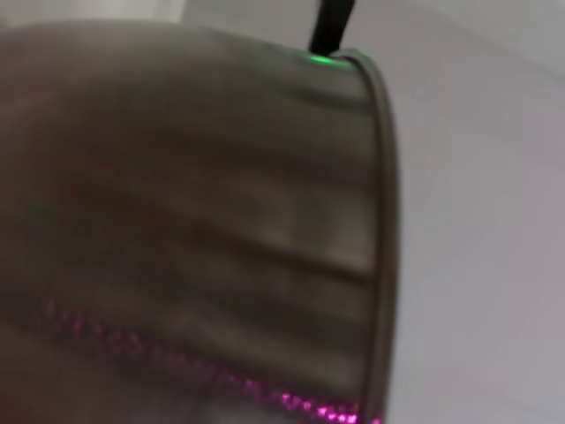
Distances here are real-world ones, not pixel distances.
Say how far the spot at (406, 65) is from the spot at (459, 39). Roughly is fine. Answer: about 4 centimetres
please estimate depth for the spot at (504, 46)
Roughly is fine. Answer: about 37 centimetres
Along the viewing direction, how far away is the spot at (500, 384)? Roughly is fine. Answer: about 38 centimetres
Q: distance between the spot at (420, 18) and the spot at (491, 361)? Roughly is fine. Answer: about 24 centimetres
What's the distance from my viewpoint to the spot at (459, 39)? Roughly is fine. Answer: about 37 centimetres
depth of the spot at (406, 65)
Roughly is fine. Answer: about 36 centimetres
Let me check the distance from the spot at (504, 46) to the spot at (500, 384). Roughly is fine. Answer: about 24 centimetres
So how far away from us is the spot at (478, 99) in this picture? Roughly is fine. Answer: about 37 centimetres
